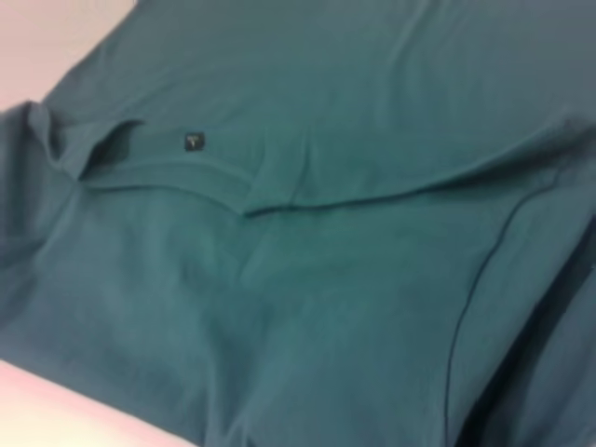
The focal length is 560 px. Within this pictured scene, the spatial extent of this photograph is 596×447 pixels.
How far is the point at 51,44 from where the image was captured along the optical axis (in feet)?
2.24

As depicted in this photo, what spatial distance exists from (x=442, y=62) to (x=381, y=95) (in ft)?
0.16

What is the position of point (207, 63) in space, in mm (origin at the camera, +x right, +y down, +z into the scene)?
(-88, -148, 520)

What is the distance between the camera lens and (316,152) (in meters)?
0.39

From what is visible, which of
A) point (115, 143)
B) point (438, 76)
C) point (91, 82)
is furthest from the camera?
point (91, 82)

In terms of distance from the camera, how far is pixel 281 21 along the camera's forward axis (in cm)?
52.3

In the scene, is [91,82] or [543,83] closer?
[543,83]

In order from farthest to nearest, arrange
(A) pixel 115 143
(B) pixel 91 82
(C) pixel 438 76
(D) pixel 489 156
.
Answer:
1. (B) pixel 91 82
2. (A) pixel 115 143
3. (C) pixel 438 76
4. (D) pixel 489 156

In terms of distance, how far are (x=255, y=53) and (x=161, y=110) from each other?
0.318 ft

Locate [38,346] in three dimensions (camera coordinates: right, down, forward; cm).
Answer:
(-16.6, 7.6, 35.7)

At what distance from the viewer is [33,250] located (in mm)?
423

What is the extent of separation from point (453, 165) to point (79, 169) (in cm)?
30.7

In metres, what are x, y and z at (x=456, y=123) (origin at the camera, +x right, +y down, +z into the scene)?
(0.098, -0.065, 0.362)

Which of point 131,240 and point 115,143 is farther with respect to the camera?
point 115,143

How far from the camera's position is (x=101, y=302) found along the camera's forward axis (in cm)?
36.2

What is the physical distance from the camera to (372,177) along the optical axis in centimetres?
35.7

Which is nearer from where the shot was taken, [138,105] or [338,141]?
[338,141]

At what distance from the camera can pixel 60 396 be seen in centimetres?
33.4

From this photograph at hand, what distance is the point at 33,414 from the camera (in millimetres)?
332

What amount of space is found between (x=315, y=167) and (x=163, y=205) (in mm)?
114

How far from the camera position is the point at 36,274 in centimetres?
40.3

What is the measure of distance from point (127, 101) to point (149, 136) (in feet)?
0.24

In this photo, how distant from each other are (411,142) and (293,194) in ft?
0.27
